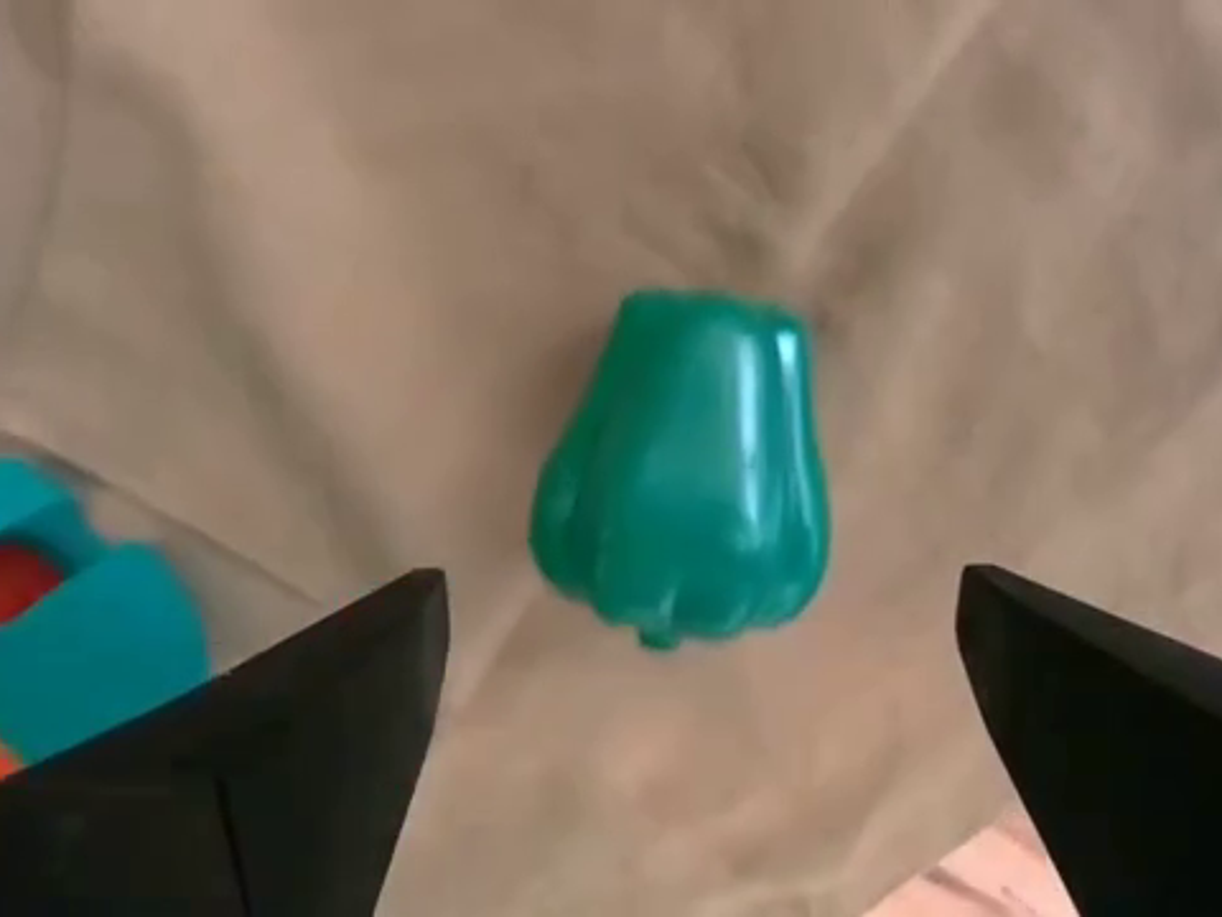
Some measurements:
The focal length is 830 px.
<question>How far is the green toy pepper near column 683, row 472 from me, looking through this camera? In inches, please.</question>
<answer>4.6 in.</answer>
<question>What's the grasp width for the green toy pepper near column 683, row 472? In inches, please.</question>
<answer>1.7 in.</answer>
